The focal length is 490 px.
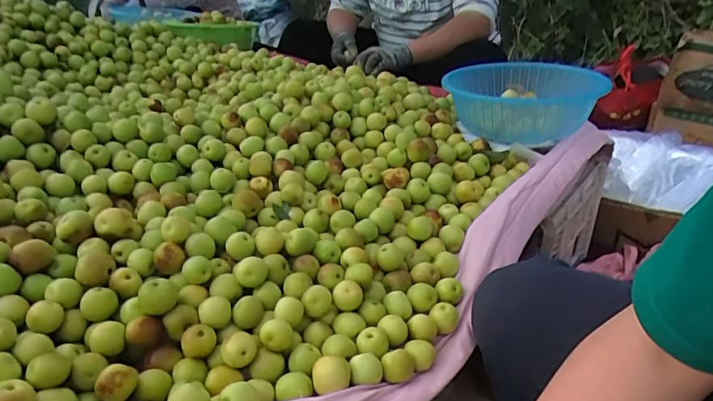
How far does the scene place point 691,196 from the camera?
1.20 meters

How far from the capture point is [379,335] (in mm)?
492

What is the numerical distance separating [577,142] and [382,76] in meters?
0.39

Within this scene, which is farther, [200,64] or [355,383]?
[200,64]

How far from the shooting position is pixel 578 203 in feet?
2.96

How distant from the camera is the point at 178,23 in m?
1.35

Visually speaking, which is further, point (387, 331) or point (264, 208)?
point (264, 208)

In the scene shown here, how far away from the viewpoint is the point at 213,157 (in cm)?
74.3

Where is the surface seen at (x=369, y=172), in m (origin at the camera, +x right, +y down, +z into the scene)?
(0.019, -0.043, 0.751)

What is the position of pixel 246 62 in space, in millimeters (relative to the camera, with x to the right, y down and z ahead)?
(-275, -346, 1234)

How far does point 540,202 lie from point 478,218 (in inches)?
4.52

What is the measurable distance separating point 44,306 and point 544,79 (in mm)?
908

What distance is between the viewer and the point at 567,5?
2.28m

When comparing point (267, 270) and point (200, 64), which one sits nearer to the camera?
point (267, 270)

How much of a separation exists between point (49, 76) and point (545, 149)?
1.01 meters

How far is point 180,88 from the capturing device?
3.785ft

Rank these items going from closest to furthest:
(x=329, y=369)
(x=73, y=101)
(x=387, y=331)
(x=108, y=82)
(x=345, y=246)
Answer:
(x=329, y=369)
(x=387, y=331)
(x=345, y=246)
(x=73, y=101)
(x=108, y=82)

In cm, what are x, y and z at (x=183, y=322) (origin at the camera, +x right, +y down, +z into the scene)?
(-17.0, 11.9, 48.2)

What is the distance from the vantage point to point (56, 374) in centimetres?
41.4

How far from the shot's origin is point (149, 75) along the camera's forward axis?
3.785ft

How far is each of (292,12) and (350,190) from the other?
1997mm

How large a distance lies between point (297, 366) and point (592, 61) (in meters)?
2.32

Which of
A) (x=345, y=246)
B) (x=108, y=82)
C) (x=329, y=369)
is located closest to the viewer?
(x=329, y=369)
